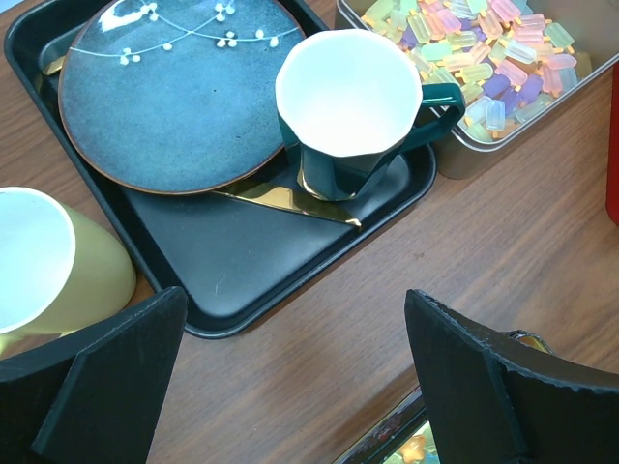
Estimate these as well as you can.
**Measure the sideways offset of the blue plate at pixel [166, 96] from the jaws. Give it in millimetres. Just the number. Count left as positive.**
121

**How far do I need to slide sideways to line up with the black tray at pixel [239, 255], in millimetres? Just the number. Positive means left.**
52

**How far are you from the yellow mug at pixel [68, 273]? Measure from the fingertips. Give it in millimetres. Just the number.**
133

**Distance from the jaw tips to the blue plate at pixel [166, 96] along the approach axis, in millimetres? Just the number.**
230

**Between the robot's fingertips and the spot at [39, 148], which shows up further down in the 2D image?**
the robot's fingertips

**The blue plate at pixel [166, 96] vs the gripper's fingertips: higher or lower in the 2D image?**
higher

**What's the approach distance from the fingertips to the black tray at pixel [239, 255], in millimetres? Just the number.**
110

